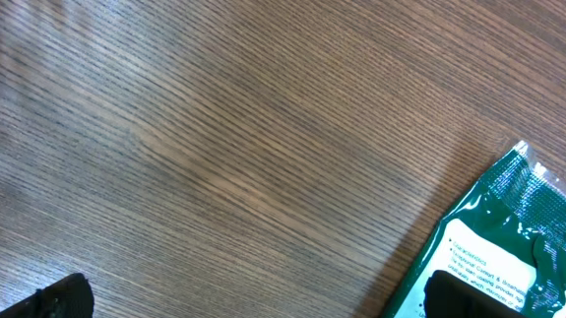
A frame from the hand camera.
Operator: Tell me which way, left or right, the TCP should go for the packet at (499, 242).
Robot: right
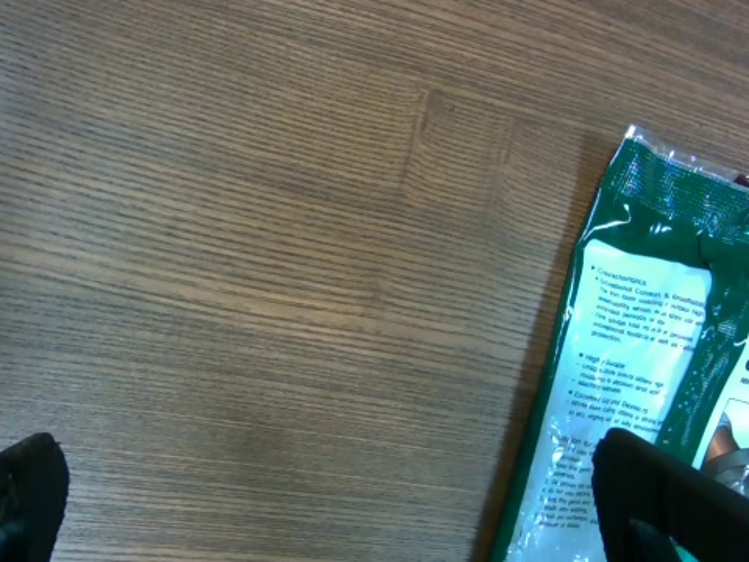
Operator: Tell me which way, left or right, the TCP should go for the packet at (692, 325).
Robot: right
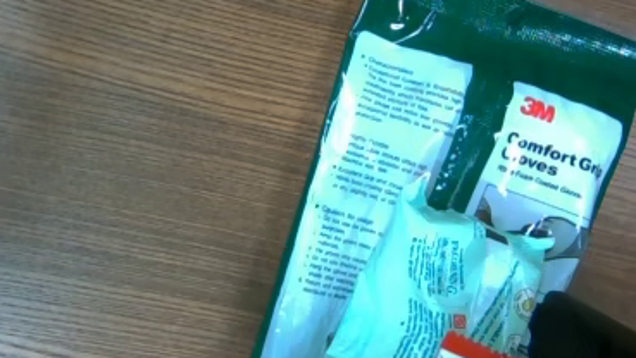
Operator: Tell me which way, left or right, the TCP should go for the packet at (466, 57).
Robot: right
